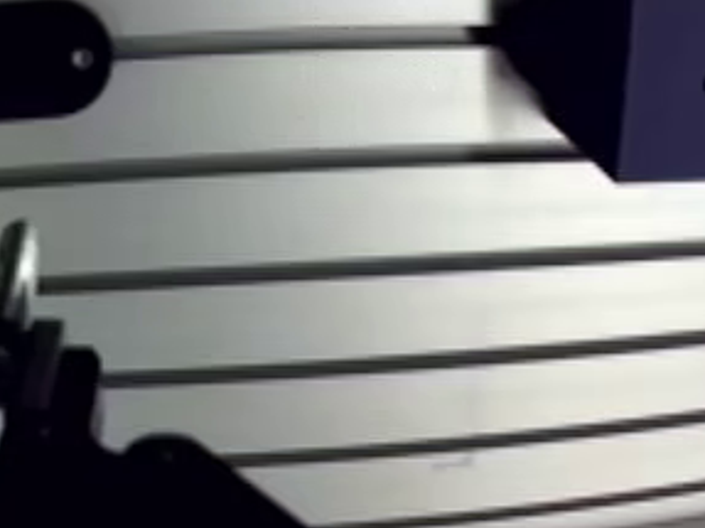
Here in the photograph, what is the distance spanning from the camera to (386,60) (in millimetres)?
367

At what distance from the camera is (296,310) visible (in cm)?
41.0

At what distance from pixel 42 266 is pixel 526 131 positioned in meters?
0.211

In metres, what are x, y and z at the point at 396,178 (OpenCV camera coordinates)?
(0.019, -0.035, 0.391)

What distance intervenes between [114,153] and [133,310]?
0.072m

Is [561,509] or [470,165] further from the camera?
[561,509]

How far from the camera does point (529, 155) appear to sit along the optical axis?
401 mm

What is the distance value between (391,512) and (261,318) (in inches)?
5.36

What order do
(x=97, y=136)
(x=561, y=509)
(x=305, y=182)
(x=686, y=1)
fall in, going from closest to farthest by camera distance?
(x=686, y=1)
(x=97, y=136)
(x=305, y=182)
(x=561, y=509)

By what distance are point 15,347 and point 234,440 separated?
287mm

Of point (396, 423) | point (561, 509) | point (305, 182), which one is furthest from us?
point (561, 509)

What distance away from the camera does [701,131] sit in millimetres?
325

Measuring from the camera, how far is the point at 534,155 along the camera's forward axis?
0.401 m

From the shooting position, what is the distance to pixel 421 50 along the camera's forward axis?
1.206 feet

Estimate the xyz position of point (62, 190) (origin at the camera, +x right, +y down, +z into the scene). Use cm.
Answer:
(-11.7, -3.0, 36.8)

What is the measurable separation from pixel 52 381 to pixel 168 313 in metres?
0.257

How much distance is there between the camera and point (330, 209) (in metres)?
0.392

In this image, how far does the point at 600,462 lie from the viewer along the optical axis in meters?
0.482

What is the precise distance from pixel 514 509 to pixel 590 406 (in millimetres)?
74

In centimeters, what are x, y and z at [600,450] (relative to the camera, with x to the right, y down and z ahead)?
(13.3, 9.6, 47.9)

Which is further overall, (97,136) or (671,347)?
(671,347)

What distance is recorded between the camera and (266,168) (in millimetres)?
383

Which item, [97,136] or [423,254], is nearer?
[97,136]
